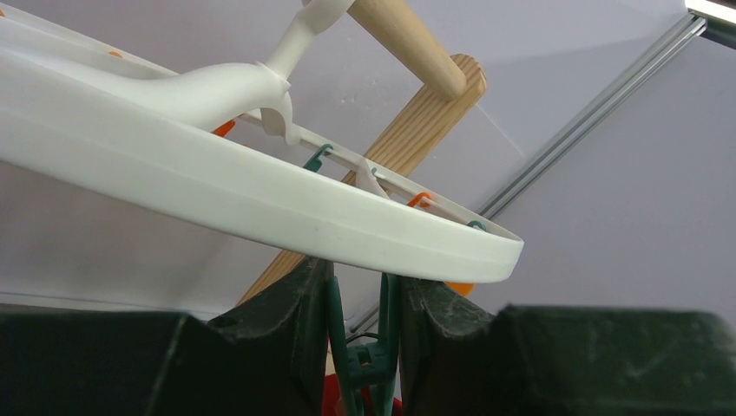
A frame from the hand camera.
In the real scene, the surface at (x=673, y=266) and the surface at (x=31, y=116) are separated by 765 millimeters, point to point.
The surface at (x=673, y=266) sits 589 millimeters from the camera.
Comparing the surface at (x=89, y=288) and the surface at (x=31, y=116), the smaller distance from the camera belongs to the surface at (x=31, y=116).
